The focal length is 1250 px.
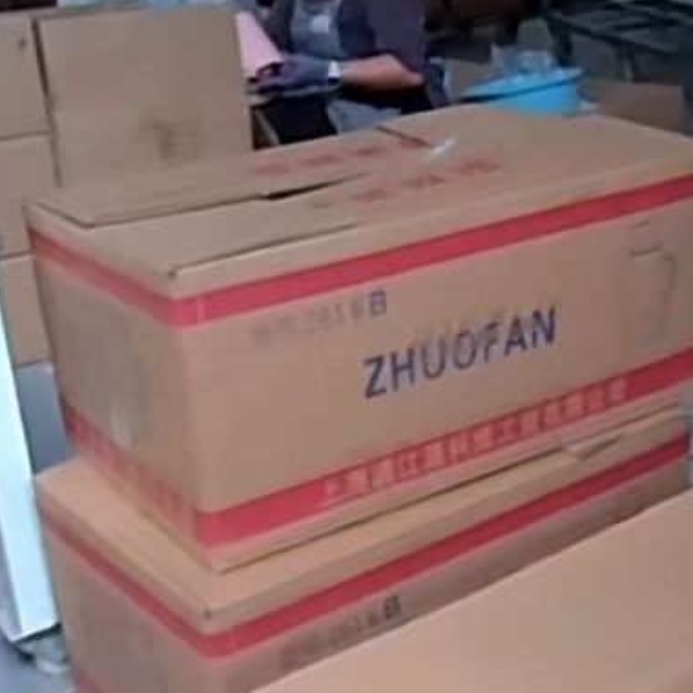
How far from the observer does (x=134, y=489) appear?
1.384m

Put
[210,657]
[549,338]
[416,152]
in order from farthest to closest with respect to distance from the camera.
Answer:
[416,152] → [549,338] → [210,657]

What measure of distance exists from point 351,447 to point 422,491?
4.38 inches

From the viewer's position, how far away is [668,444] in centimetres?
153.4

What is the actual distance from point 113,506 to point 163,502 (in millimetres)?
123

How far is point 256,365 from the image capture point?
1227 mm

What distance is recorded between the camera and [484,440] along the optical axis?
140.3cm

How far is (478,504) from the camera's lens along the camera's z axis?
1412 mm

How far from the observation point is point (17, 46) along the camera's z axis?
9.201 ft

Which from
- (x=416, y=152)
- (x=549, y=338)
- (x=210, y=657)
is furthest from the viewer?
(x=416, y=152)

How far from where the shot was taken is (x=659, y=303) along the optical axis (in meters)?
1.497

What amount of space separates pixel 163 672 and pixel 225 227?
1.569 ft

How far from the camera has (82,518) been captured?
4.790 feet

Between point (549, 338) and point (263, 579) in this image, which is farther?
point (549, 338)

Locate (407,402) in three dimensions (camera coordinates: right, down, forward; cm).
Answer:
(6.6, 6.0, 133.9)

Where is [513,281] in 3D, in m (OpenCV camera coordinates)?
(0.184, -0.071, 1.381)

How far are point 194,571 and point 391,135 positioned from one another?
0.664 m

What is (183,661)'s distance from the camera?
1.257 metres

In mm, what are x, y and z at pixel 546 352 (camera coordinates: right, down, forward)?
(228, 8, 1427)

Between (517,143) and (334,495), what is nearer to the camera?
(334,495)

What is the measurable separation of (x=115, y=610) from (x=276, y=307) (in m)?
0.414

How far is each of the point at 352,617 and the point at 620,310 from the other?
0.479 m
